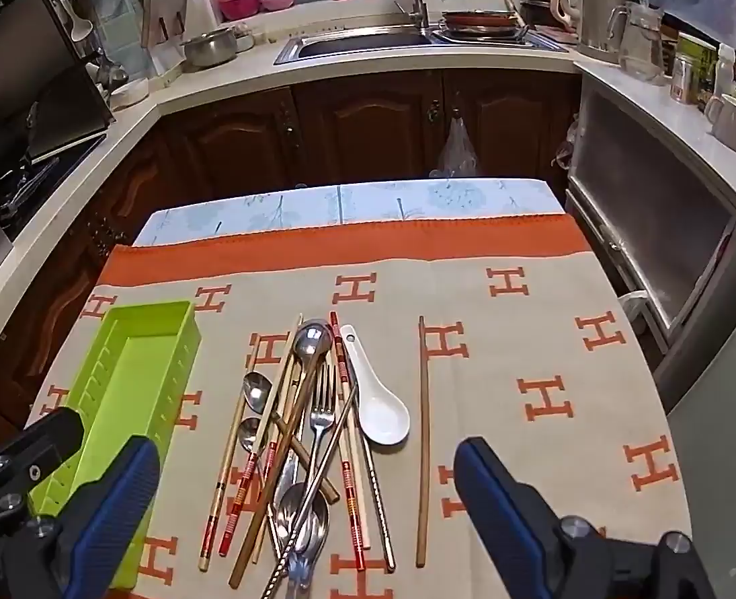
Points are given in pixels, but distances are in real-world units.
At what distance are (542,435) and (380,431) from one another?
0.143 metres

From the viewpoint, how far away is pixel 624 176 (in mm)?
769

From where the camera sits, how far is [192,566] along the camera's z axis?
25.4 cm

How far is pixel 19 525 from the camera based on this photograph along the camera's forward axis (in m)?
0.061

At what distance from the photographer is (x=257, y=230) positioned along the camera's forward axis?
56.8cm

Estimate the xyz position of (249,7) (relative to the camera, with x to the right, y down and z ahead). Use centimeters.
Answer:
(-36.9, -104.3, 114.0)

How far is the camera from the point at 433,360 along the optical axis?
0.385m

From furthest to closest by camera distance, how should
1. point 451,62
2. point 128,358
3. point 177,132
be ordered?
point 177,132, point 451,62, point 128,358

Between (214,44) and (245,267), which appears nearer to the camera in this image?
(245,267)

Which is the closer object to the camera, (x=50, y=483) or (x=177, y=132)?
(x=50, y=483)

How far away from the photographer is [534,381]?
0.358 meters

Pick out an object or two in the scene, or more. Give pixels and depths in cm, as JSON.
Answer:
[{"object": "lone wooden chopstick", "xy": [424, 441], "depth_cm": 32.6}]

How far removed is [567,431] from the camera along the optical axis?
0.319m

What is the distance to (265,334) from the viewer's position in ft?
1.387

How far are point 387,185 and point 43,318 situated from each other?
1.915 ft

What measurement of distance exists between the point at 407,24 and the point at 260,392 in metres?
1.383

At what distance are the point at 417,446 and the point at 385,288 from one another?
0.617 feet

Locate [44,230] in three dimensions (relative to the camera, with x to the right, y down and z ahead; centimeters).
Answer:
(-49.3, -11.9, 48.6)
